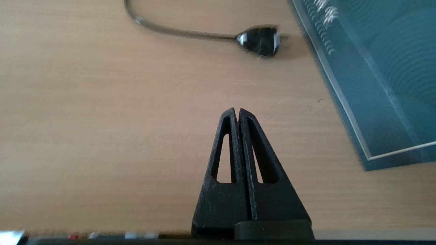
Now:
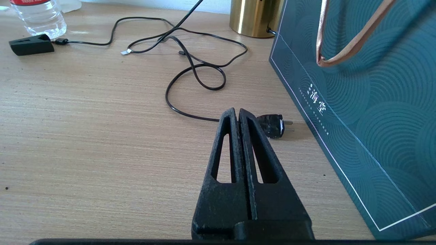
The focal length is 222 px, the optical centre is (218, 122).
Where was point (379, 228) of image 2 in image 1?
[369, 156]
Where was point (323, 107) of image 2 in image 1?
[330, 18]
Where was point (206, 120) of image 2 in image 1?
[182, 36]
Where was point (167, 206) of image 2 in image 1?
[142, 145]
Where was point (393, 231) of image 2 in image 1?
[384, 160]
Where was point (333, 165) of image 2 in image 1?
[330, 89]
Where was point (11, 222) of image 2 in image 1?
out of view
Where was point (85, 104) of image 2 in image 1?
[11, 14]
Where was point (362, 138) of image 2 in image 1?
[374, 59]
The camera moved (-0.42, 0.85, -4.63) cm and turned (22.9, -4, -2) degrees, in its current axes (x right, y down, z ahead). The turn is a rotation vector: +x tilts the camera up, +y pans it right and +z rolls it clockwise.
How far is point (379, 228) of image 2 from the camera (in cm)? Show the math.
Match in image 1: (369, 156)
Lens distortion: small
Corrected for the turn = (369, 156) rotated by (-22.9, 4, 2) degrees = (419, 272)
Shift in y = 272 - 228 = 44 px
Pixels from centre = 272 - 122 = 150 px
Depth = (focal length * move down - pixels from centre * move ahead) / shift = (222 * 0.85 - 150 * (-4.63)) / 44 = (188.7 - (-694.5)) / 44 = 883.2 / 44 = 20.1 cm
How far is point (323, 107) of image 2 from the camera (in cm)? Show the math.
Match in image 1: (330, 18)
Lens distortion: small
Corrected for the turn = (330, 18) rotated by (-22.9, 4, 2) degrees = (340, 115)
Shift in x = 340 - 323 = 17 px
Pixels from centre = 340 - 218 = 122 px
Depth = (focal length * move right - pixels from centre * move ahead) / shift = (222 * (-0.42) - 122 * (-4.63)) / 17 = (-93.24 - (-564.86)) / 17 = 471.62 / 17 = 27.7 cm
